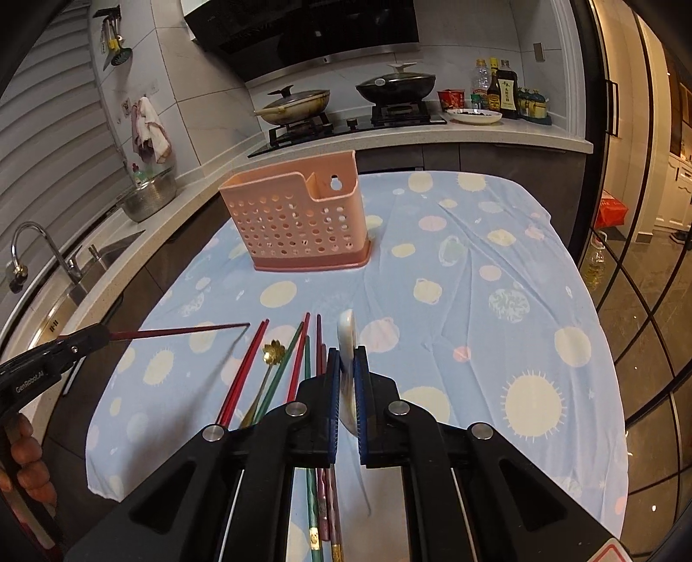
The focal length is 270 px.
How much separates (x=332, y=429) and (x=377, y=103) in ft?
3.68

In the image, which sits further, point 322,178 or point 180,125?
point 180,125

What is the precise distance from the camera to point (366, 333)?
27.8 centimetres

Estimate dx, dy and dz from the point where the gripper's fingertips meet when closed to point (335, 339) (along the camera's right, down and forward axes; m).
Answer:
(-0.014, 0.015, 0.152)

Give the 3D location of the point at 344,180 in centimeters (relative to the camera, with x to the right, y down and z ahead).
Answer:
(-0.4, -14.6, 33.4)

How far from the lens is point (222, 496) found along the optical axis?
0.05 meters

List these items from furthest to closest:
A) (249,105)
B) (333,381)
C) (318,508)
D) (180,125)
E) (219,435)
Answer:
(249,105) > (180,125) > (318,508) > (333,381) > (219,435)

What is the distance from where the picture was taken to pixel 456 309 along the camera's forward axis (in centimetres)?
27.6

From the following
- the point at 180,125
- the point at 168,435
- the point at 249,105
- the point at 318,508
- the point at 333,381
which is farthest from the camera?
the point at 249,105

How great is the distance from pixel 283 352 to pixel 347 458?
0.13 m

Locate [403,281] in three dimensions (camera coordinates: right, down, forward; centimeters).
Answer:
(6.8, -1.1, 32.4)

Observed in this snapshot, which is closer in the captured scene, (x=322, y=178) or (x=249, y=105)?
(x=322, y=178)

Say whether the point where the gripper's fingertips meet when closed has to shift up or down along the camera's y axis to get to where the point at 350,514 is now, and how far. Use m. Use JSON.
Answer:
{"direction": "down", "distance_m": 0.134}

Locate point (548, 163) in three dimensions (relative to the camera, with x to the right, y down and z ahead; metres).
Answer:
(0.672, -0.426, 0.632)

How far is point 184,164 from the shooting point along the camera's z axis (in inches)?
33.58

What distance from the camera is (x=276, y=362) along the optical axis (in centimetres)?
27.3

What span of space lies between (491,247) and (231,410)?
38.2 cm

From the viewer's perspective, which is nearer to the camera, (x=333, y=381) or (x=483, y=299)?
(x=333, y=381)

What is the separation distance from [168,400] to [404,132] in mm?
846

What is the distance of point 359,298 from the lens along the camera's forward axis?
31.8 centimetres

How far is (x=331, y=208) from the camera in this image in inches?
12.10

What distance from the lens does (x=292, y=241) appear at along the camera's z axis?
1.169 feet

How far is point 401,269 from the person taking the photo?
341 millimetres

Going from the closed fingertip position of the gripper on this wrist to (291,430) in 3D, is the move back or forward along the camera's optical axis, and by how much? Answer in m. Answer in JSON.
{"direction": "back", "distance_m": 0.058}

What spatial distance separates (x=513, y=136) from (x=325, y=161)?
683mm

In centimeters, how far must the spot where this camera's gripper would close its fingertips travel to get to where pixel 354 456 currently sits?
11.5

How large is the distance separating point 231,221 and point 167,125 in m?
0.67
